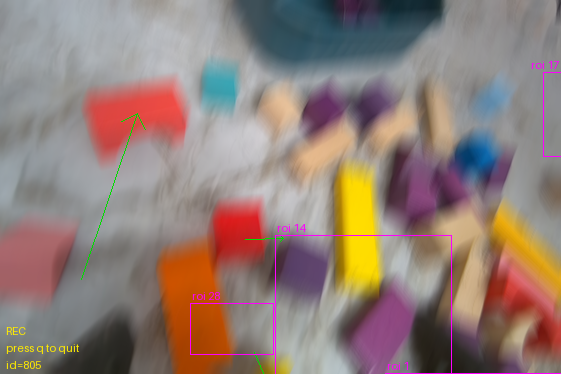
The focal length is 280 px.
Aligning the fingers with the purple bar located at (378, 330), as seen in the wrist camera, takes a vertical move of 0.090 m down.
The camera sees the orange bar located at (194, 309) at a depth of 0.147 m.
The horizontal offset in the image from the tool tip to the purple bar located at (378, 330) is 0.070 m right.
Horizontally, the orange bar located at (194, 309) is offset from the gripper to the left.
